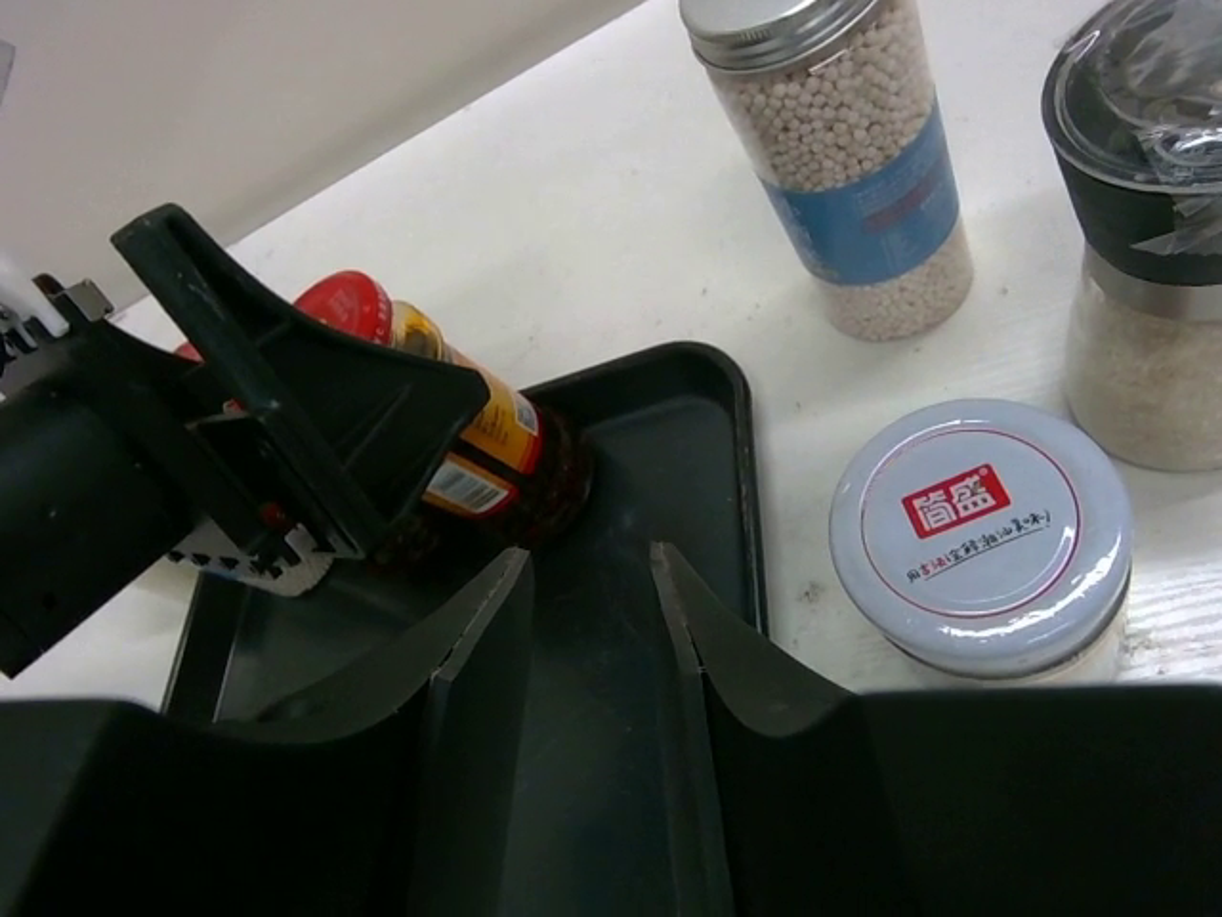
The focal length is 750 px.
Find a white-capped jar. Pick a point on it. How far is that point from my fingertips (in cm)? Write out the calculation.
Where the fingertips would meet: at (589, 563), depth ≈ 14.9 cm
White-capped jar: at (821, 81), depth ≈ 20.0 cm
Ahead = object depth − fingertip depth = 20.0 − 14.9 = 5.1 cm
Right of the fingertips ≈ 6.1 cm
Down from the fingertips ≈ -12.2 cm
Distance = √(ahead² + right² + down²) = √(5.1² + 6.1² + (-12.2)²) = 14.6 cm
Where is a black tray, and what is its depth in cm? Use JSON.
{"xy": [663, 411], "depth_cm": 34.4}
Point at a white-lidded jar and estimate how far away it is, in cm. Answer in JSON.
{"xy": [982, 516], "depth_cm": 16.3}
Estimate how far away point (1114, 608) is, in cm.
15.5
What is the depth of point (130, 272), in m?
0.76
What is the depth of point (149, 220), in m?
0.17
